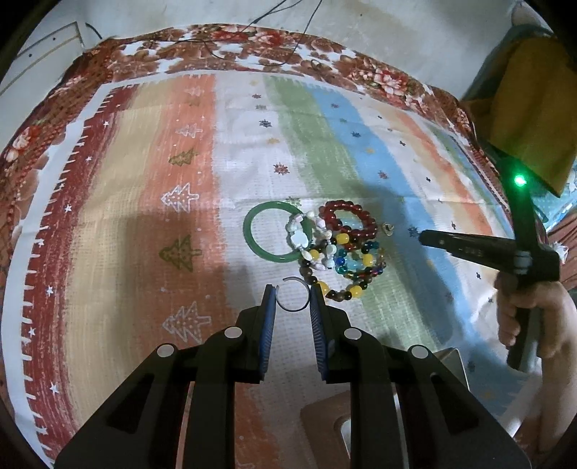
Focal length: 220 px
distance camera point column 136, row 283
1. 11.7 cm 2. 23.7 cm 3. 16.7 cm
3. 16.7 cm

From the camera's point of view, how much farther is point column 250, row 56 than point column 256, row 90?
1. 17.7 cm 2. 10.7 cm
2. 10.7 cm

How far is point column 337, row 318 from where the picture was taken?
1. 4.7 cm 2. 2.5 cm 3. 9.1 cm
3. 9.1 cm

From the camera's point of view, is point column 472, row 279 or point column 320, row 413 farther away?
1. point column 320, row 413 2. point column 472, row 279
2. point column 472, row 279

